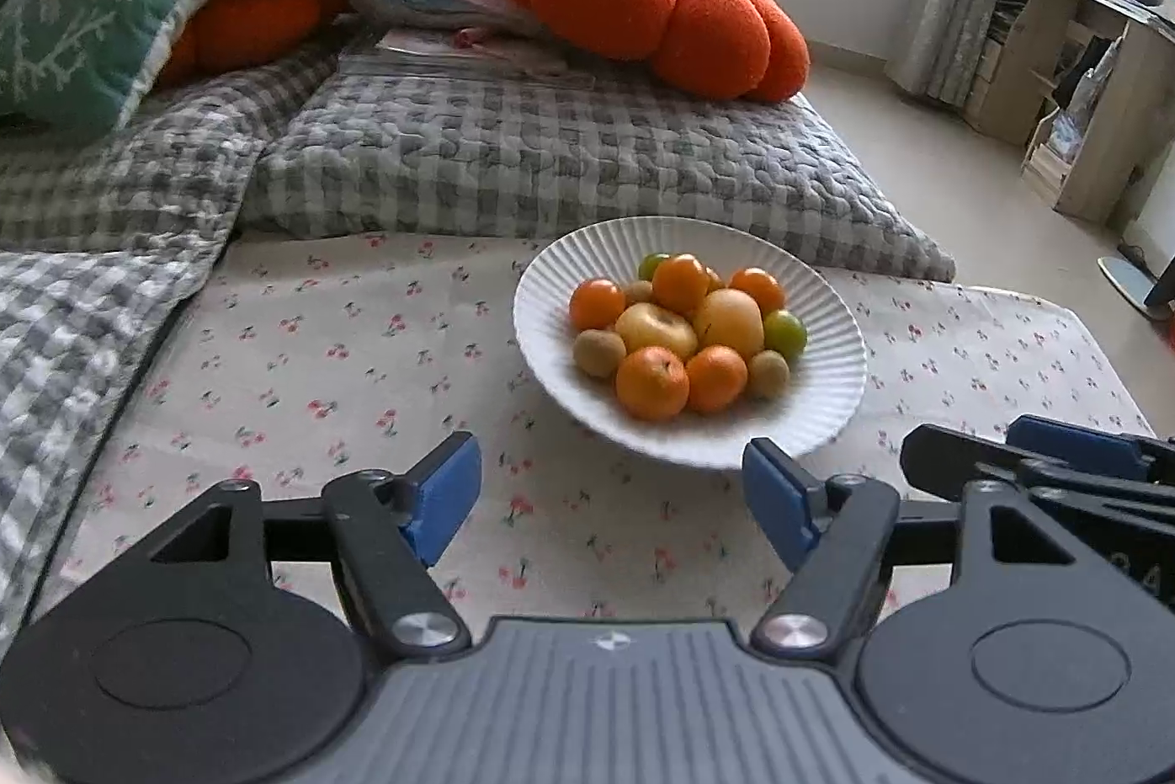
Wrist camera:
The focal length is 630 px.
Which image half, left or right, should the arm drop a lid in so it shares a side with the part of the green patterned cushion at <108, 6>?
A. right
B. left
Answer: B
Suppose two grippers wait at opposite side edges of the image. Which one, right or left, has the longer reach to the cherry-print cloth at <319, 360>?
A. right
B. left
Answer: A
